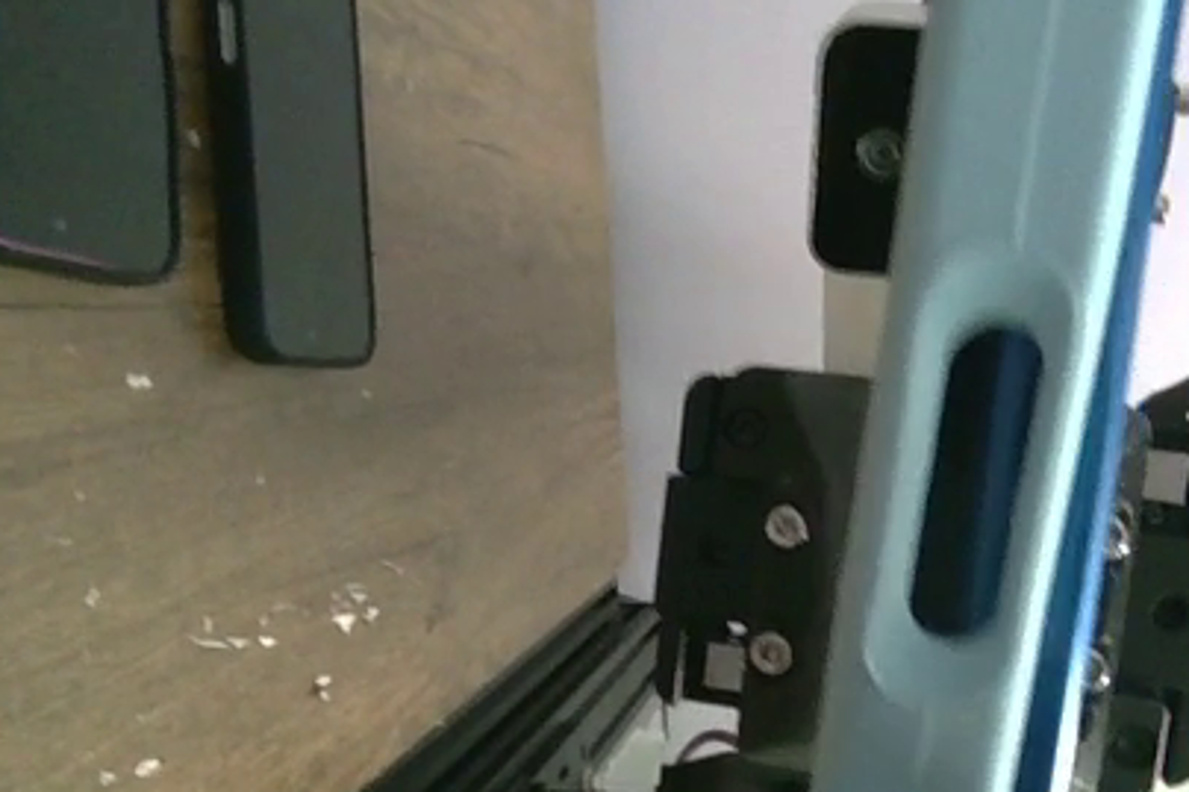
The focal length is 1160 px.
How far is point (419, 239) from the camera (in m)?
0.481
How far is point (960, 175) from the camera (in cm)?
6.6
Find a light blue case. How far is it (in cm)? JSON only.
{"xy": [1046, 75], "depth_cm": 6.5}
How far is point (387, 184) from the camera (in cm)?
45.2
